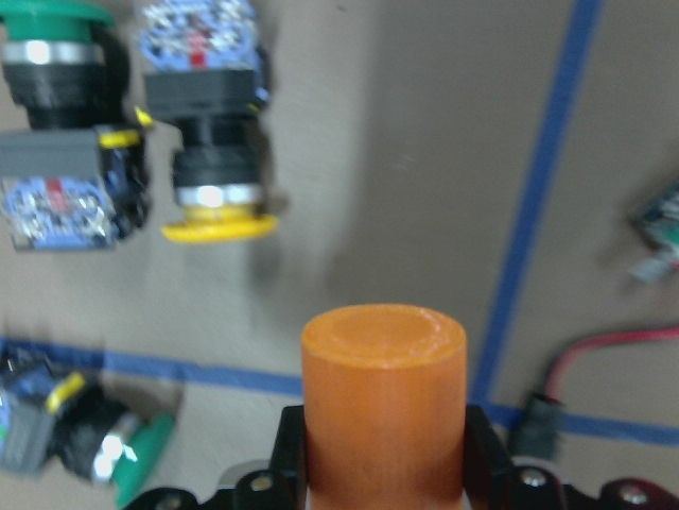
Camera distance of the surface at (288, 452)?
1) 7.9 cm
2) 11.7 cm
2

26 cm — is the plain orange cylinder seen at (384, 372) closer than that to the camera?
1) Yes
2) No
1

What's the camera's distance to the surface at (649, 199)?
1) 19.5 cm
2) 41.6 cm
1

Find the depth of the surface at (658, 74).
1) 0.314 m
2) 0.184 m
2

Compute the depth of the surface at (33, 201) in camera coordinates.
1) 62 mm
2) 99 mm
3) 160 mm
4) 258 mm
3

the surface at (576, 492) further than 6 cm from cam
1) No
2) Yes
2

